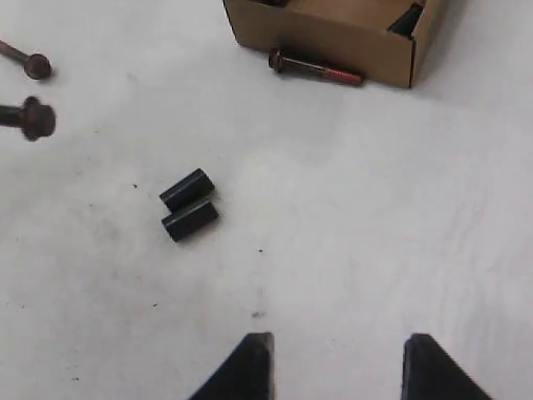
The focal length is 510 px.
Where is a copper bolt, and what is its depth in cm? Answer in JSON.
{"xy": [282, 62], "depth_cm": 39.8}
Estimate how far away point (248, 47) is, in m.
0.42
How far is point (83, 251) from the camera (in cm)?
35.1
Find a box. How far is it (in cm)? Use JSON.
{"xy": [338, 32], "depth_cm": 36.6}
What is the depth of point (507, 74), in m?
0.40
